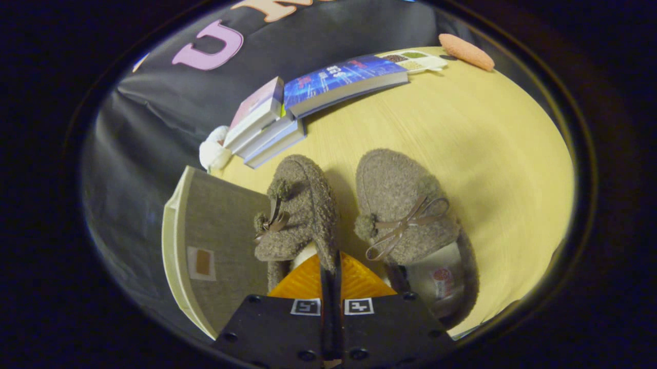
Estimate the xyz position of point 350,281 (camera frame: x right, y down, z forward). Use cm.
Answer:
(1.2, 6.8, 9.5)

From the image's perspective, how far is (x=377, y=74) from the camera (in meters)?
0.242

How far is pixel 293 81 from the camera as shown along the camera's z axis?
0.341 meters

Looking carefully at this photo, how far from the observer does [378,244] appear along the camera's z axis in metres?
0.133

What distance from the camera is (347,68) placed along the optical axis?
29.1 cm

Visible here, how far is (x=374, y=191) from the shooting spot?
0.158m

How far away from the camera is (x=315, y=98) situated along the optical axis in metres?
0.271

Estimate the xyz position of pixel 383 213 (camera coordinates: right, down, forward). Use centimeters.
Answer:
(4.5, 2.3, 14.2)

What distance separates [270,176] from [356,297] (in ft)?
1.031

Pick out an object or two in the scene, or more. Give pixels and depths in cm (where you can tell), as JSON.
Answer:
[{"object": "compartment tray", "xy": [416, 60]}, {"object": "storage box", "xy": [215, 241], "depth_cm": 14.8}, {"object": "large blue book", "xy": [344, 82], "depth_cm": 25.8}]

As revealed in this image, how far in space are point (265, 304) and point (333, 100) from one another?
13.80 inches

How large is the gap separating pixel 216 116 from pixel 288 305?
35.36 inches

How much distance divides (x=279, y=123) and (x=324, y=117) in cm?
9.6

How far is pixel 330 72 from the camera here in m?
0.303

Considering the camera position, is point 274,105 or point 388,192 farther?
point 274,105

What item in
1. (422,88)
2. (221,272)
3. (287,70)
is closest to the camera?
(221,272)

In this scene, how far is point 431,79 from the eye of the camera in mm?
232

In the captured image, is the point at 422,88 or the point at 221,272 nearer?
the point at 221,272
